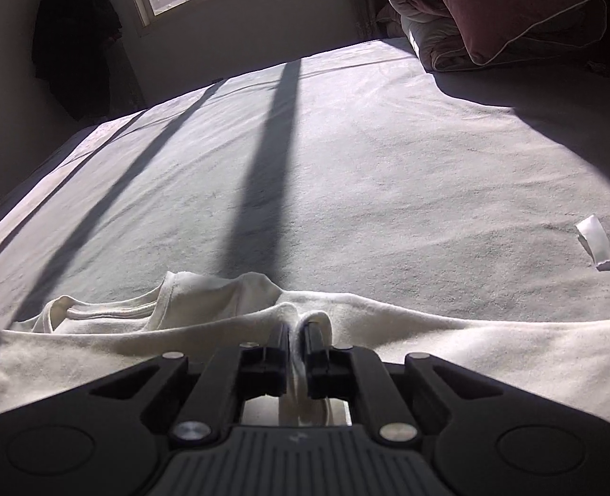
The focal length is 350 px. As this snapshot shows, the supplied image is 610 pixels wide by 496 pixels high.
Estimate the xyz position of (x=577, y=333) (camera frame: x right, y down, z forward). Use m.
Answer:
(0.151, 0.048, 0.147)

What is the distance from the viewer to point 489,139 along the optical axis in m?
0.328

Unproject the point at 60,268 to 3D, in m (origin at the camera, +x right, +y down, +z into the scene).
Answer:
(-0.312, 0.028, 0.372)

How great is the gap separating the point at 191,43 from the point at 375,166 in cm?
226.7

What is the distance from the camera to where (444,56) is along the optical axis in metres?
0.575

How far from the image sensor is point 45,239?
18.74 inches

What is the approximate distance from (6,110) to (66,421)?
7.715 ft

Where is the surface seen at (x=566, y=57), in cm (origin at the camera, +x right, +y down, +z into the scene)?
(52.1, -37.4, 47.3)

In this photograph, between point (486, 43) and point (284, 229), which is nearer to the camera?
point (284, 229)

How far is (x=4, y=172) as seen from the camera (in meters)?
1.409

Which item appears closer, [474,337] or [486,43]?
[474,337]

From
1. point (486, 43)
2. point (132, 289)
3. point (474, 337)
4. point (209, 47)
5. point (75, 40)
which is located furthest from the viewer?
point (209, 47)

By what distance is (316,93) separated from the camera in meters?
0.656

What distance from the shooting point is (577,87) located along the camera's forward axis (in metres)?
0.383

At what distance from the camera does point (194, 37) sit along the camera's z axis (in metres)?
1.981

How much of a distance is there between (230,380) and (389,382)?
1.44 inches

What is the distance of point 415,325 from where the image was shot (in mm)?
187

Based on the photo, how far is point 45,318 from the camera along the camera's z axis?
0.857 feet

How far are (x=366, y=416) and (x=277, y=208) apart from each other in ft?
0.935

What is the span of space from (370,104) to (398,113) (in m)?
0.074

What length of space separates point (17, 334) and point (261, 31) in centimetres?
225.9

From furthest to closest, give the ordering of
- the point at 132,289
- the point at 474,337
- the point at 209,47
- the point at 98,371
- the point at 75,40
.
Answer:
1. the point at 209,47
2. the point at 75,40
3. the point at 132,289
4. the point at 98,371
5. the point at 474,337

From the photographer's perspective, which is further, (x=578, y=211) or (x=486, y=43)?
(x=486, y=43)
